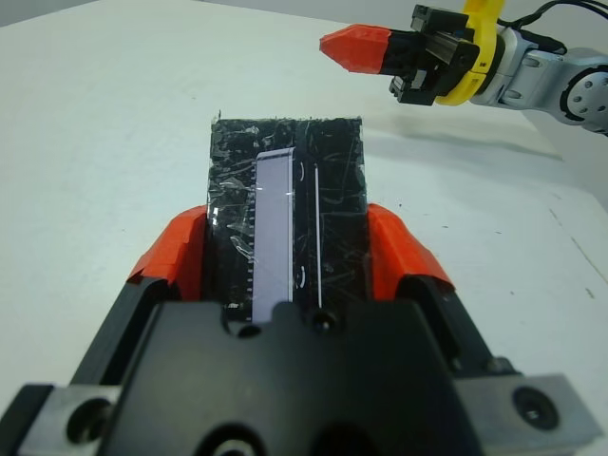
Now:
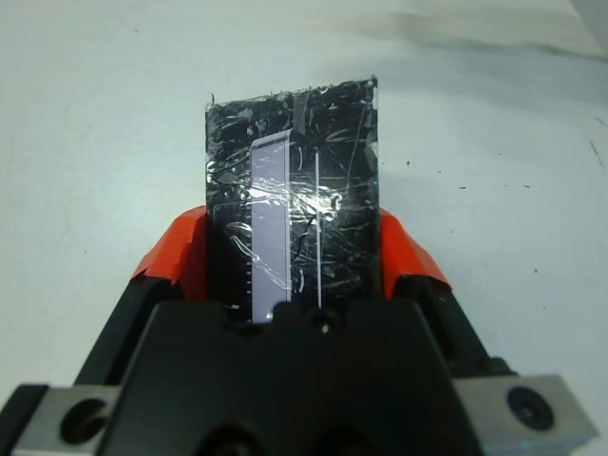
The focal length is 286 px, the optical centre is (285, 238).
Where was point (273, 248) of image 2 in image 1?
moved
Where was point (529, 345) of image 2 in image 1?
[513, 336]
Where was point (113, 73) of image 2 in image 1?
[182, 112]
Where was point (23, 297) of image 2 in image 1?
[72, 238]
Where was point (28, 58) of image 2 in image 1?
[114, 91]
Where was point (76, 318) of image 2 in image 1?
[116, 259]
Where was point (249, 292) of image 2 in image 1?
moved
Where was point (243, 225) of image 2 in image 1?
moved
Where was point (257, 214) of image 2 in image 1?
moved
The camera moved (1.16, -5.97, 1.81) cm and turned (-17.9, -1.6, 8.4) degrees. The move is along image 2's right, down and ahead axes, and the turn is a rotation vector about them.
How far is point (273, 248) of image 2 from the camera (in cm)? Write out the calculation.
In image 1: it moved, so can't triangulate
Depth ≈ 10.4 cm
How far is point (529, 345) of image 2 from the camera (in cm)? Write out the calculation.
In image 1: (513, 336)
Lens distortion: small
Without the rotation = (513, 336) rotated by (17.9, 1.6, -8.4) degrees = (523, 211)
Shift in y = 211 - 345 = -134 px
Pixels from centre = 211 - 238 = -27 px
Depth = (focal length * move down - pixels from centre * move ahead) / shift = (286 * (-5.97) - (-27) * 1.81) / (-134) = (-1707.42 - (-48.87)) / (-134) = -1658.55 / (-134) = 12.4 cm
